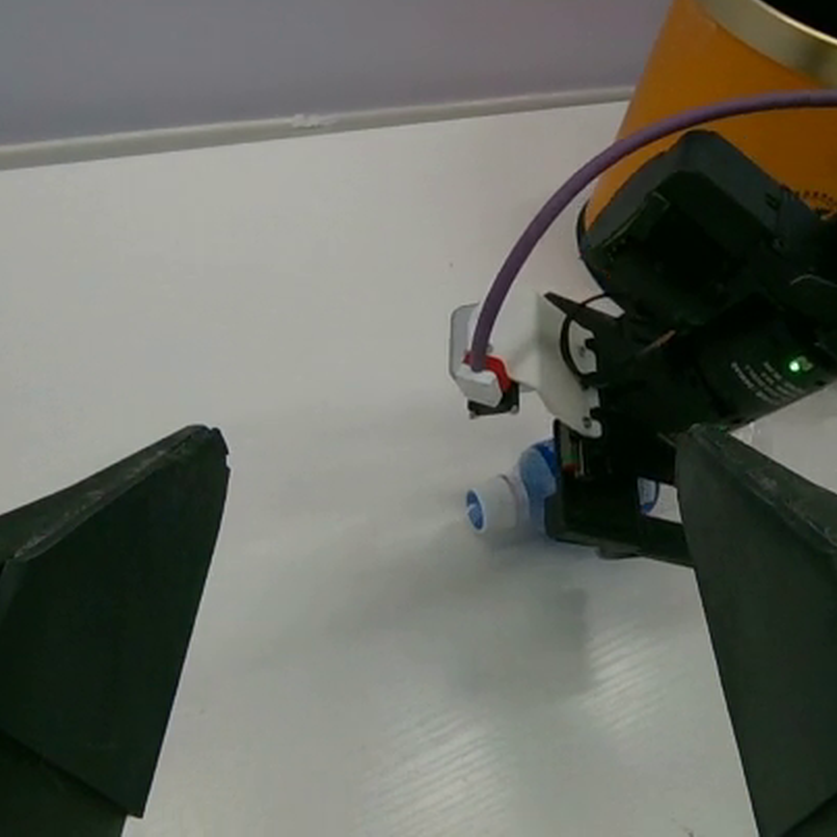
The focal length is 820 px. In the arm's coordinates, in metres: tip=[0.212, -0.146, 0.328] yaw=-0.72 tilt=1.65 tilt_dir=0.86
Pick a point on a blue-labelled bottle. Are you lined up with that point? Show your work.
Blue-labelled bottle: pixel (507, 505)
Spot straight below the gripper: below the picture
Error right in the picture: about 0.083 m
Error up in the picture: about 0.181 m
Picture right, in the arm's axes = (cos(yaw), sin(yaw)) = (cos(-0.72), sin(-0.72)) = (0.752, -0.659)
Picture up, in the arm's axes = (-sin(yaw), cos(yaw)) = (0.659, 0.752)
Move = error right * picture right + error up * picture up = 0.083 * (0.752, -0.659) + 0.181 * (0.659, 0.752) = (0.182, 0.081) m
Goal = tip + move = (0.212, -0.146) + (0.182, 0.081) = (0.394, -0.065) m
Length of the move = sqrt(0.182^2 + 0.081^2) = 0.199 m
Lined up (within 0.02 m)? 0.199 >= 0.02, so no
